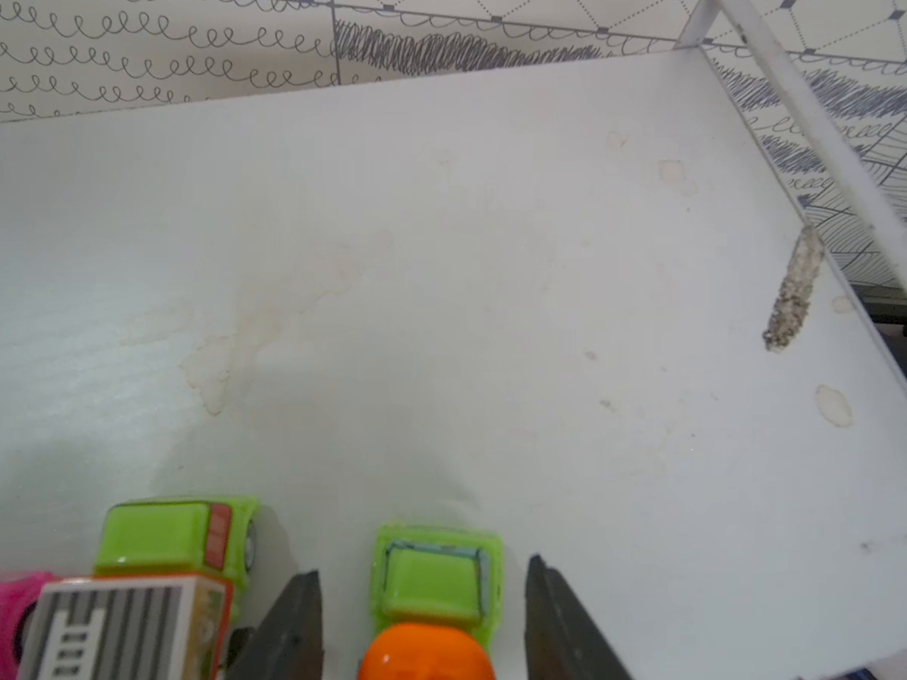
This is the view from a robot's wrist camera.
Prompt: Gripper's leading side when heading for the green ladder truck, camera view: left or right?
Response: left

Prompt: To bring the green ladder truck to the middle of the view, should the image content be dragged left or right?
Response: right

